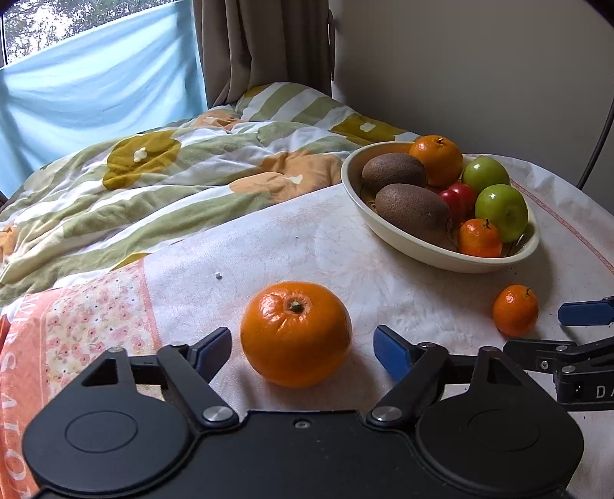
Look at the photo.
Operator: is the camera less than 130 cm away from the surface at <78, 191>
Write 1 for yes and 0 for no.
Robot: 1
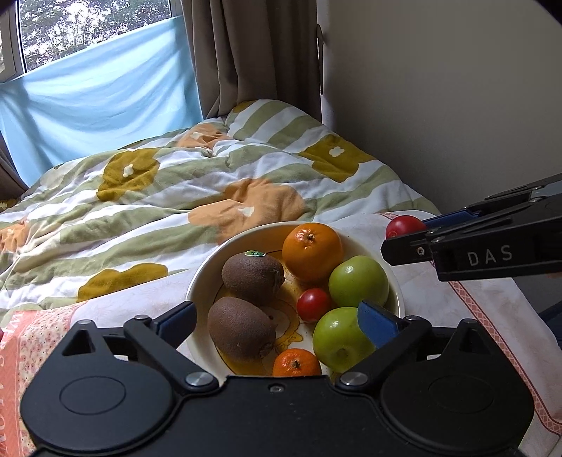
Operator: is the camera less than 30 cm away from the surface at <134, 185>
Write 1 for yes and 0 for no.
Robot: 0
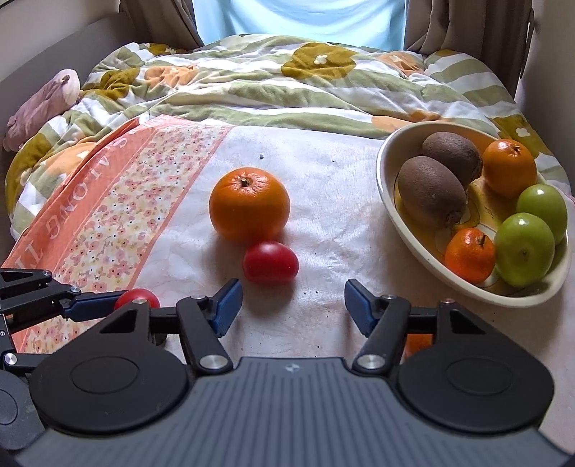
Operator: is the camera less than 10 cm away from the surface at <374, 183>
Write 1 for yes and 0 for no.
Robot: 0
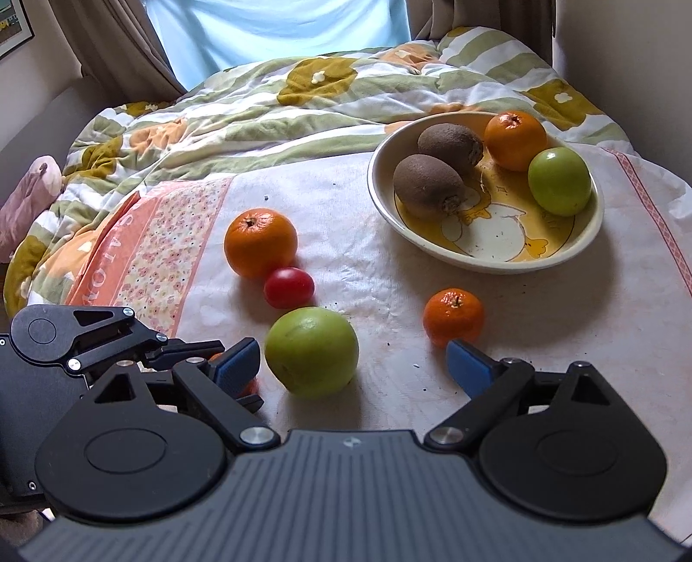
Operator: is the camera less than 80 cm away from the surface at <314, 175>
Write 1 for yes and 0 for no.
Robot: 1
